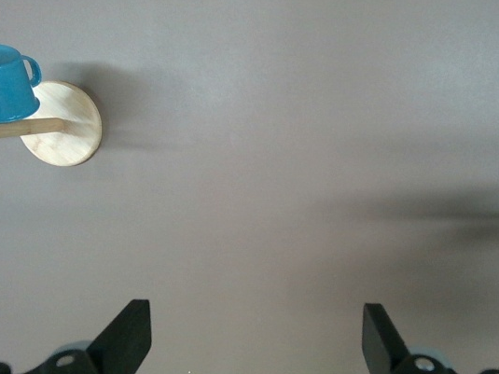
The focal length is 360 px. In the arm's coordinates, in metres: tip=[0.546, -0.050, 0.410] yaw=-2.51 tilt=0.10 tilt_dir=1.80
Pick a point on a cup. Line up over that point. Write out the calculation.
Cup: pixel (6, 96)
Where the gripper would land: (283, 180)
Gap right in the image ≈ -0.314 m
Gap up in the image ≈ 0.125 m
Image right, in the arm's axes = (cos(yaw), sin(yaw)) = (cos(-2.51), sin(-2.51)) = (-0.807, -0.590)
Image up, in the arm's axes = (-sin(yaw), cos(yaw)) = (0.590, -0.807)
Move = gap right × image right + gap up × image up = -0.314 × (-0.807, -0.590) + 0.125 × (0.590, -0.807) = (0.327, 0.084) m
Target = tip + move = (0.546, -0.050) + (0.327, 0.084) = (0.873, 0.034) m
Distance to move = √(0.327² + 0.084²) = 0.338 m
Lined up before moving (within 0.02 m)? 0.338 ≥ 0.02, so no
